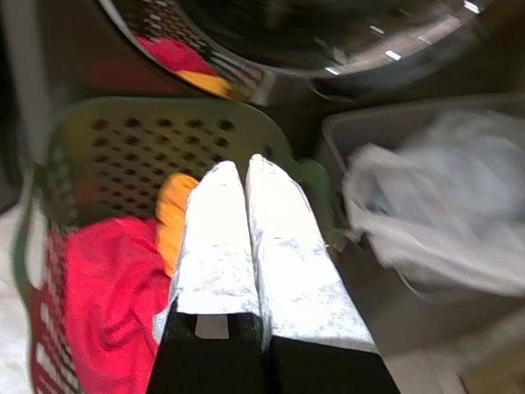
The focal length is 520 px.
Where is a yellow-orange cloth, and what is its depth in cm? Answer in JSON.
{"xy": [171, 201], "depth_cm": 71.1}
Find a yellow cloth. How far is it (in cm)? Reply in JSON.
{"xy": [211, 84], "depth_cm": 60.7}
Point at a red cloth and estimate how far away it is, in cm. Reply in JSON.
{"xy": [179, 57], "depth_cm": 56.9}
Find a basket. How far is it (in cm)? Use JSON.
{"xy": [129, 140], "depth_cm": 65.3}
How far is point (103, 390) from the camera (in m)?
0.626
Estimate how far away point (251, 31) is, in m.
0.571
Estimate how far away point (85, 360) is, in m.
0.606
